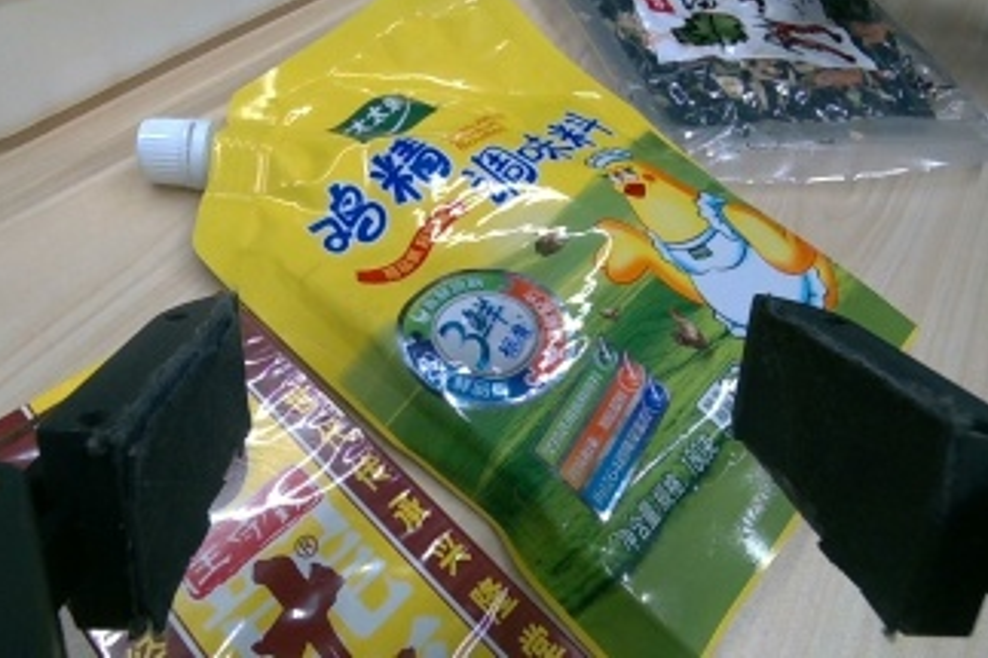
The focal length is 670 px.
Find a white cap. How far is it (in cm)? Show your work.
Pixel: (175, 142)
Opposite edges: (139, 154), (209, 154)
Size in the image = 209 - 139 = 70 px
Real size: about 2.0 cm
Distance from the camera = focal length * real size / size in the image = 670 * 2.0 / 70 = 19.1 cm
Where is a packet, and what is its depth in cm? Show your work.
Pixel: (494, 258)
Opposite edges: (262, 76), (790, 518)
Size in the image = sqrt((790 - 262)^2 + (518 - 76)^2) = 689 px
Real size: about 19.8 cm
Distance from the camera = focal length * real size / size in the image = 670 * 19.8 / 689 = 19.3 cm
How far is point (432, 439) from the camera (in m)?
0.149
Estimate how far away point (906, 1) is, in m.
0.349
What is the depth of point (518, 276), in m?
0.173
